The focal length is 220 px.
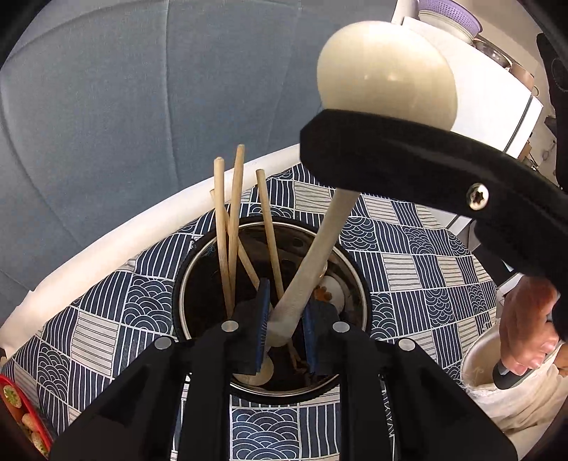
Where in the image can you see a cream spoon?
(329,227)

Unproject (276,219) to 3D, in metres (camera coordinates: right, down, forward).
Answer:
(-0.004, -0.007, 0.136)

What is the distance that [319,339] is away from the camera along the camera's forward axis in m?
0.074

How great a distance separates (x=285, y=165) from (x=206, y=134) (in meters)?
0.190

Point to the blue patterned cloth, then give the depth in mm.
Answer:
(408, 255), 352 mm

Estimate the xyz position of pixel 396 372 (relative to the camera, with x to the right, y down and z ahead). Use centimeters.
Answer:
(3.9, 4.9, 5.6)

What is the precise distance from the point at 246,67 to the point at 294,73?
11.1cm

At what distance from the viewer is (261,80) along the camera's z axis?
11.27 inches

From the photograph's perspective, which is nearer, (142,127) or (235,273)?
(235,273)

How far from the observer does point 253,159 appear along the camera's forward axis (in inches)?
16.47

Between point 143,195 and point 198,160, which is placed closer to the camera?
point 143,195

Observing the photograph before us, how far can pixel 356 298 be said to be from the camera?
116 millimetres

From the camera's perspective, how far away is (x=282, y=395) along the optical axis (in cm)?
7.4

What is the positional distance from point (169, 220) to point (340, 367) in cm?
31.5

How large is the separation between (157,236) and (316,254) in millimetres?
278

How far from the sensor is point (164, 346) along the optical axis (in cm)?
6.4

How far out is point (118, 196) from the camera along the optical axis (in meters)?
0.242

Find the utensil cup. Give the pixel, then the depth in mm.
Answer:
(199, 283), 111 mm

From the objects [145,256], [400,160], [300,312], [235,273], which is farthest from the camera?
[145,256]

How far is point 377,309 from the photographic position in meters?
0.277
